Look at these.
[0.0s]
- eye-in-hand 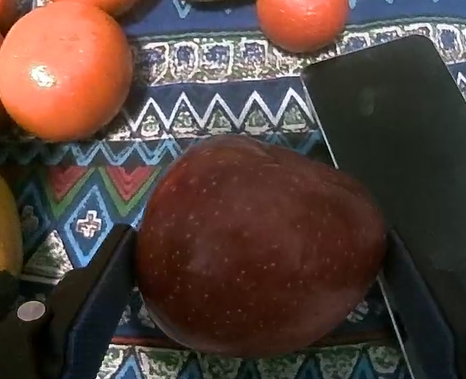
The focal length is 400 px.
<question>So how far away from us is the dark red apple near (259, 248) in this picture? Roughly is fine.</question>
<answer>It's roughly 3 inches from the lens.</answer>
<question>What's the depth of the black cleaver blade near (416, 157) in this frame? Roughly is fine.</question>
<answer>It's roughly 7 inches from the lens.</answer>
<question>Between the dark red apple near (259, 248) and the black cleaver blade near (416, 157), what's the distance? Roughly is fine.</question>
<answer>~4 inches</answer>
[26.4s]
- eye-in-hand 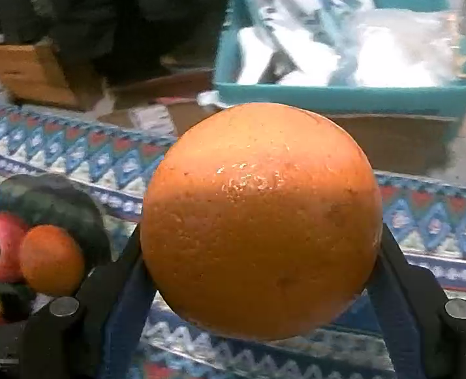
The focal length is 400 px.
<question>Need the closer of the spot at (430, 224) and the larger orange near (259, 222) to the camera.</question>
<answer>The larger orange near (259, 222) is nearer the lens.</answer>
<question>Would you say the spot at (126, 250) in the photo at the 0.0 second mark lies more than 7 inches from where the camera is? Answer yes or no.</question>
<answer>no</answer>
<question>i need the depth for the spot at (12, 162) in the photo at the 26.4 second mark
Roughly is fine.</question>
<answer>The spot at (12, 162) in the photo at the 26.4 second mark sits about 18 inches away.</answer>
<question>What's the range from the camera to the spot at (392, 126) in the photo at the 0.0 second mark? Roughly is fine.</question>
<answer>The camera is 7 inches from the spot at (392, 126) in the photo at the 0.0 second mark.</answer>
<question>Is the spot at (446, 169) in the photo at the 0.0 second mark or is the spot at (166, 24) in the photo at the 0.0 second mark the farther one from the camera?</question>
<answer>It's the spot at (166, 24) in the photo at the 0.0 second mark.</answer>
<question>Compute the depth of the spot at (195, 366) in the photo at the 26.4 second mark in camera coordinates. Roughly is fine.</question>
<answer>The spot at (195, 366) in the photo at the 26.4 second mark sits about 12 inches away.</answer>
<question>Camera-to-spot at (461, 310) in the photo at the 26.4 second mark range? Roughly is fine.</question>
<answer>Somewhere near 3 inches.</answer>
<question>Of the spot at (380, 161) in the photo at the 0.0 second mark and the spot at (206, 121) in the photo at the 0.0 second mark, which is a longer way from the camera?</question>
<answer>The spot at (206, 121) in the photo at the 0.0 second mark.</answer>
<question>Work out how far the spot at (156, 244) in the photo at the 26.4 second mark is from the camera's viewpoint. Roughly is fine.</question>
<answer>Looks like 4 inches.</answer>
